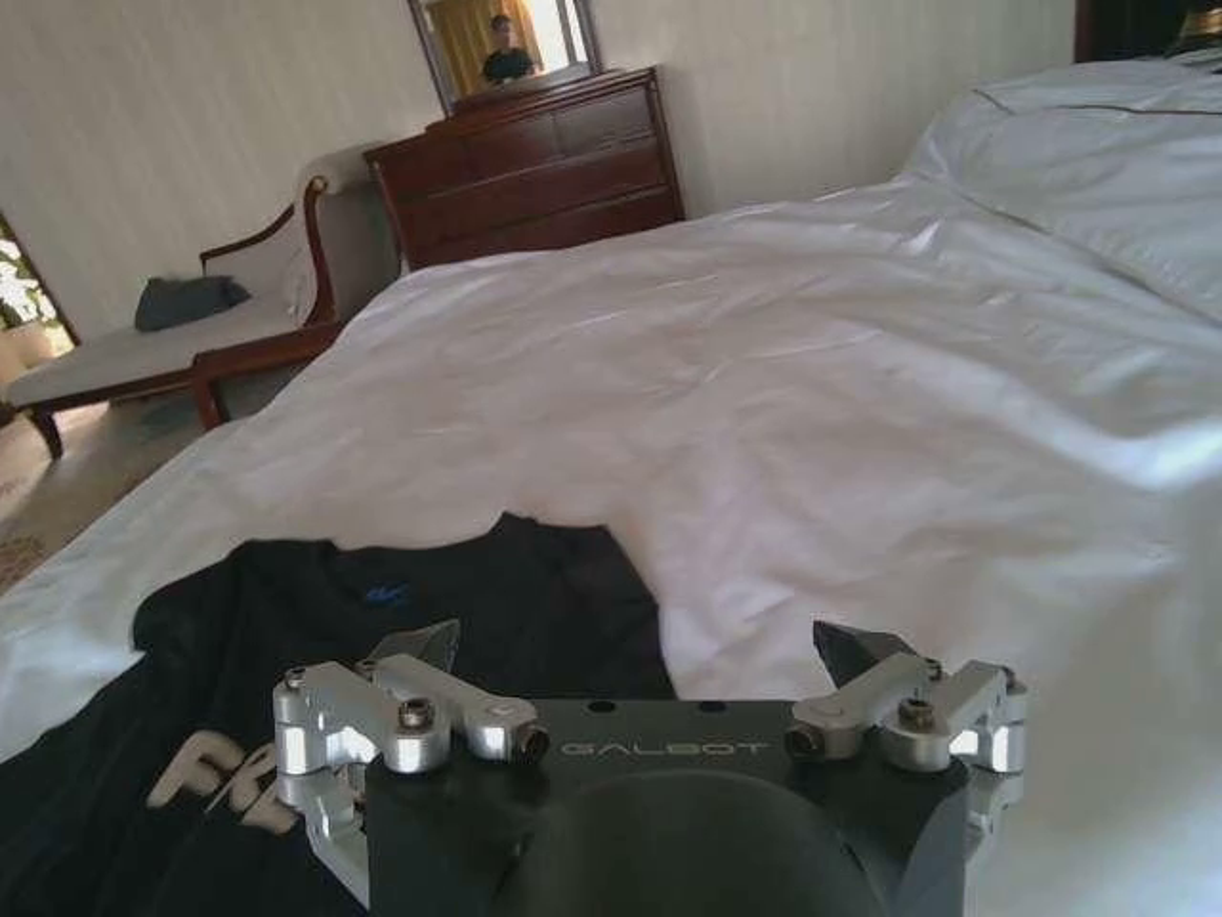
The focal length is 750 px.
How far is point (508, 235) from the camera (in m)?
2.954
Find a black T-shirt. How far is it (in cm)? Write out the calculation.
Position in the image: (506, 65)
Opposite edges: (483, 71), (531, 59)
Apparent size = √((531 − 483)² + (71 − 59)²) = 49 px
Physical size ≈ 20.7 cm
Depth = focal length × physical size ÷ apparent size = 750 × 20.7 ÷ 49 = 316.8 cm
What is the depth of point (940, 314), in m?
0.732
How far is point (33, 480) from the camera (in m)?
3.230
